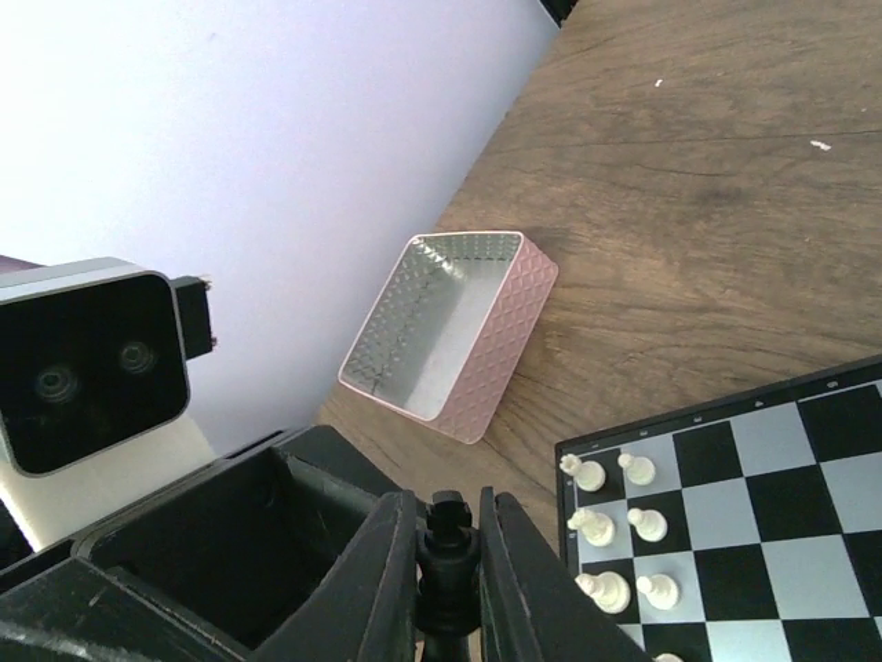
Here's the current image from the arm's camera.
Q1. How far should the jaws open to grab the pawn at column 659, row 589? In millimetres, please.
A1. 18 millimetres

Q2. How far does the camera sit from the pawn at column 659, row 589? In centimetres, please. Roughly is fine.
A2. 26 centimetres

